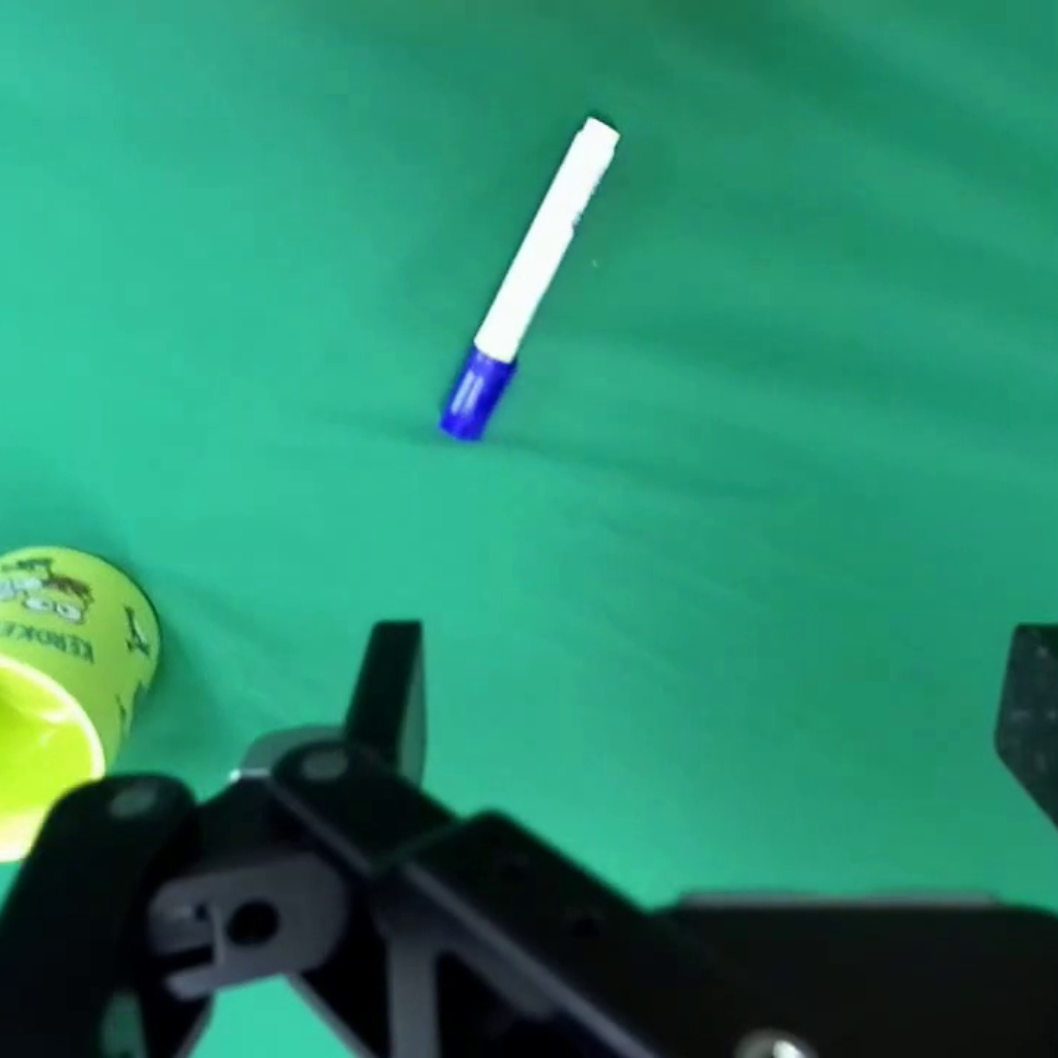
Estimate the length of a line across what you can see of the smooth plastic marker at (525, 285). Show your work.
Actual size ≈ 13.2 cm
Edge pixels: (456, 436), (601, 122)
Size in the image = √((601 − 456)² + (436 − 122)²) = 346 px
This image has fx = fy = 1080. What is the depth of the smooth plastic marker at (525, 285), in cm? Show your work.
Distance from the camera = focal length × actual size ÷ size in the image = 1080 × 13.2 ÷ 346 = 41.2 cm
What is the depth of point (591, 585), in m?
0.480
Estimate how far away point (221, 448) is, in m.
0.444
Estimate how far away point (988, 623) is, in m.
0.504
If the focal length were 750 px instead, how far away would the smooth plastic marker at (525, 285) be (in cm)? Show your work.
Distance from the camera = focal length × actual size ÷ size in the image = 750 × 13.2 ÷ 346 = 28.6 cm
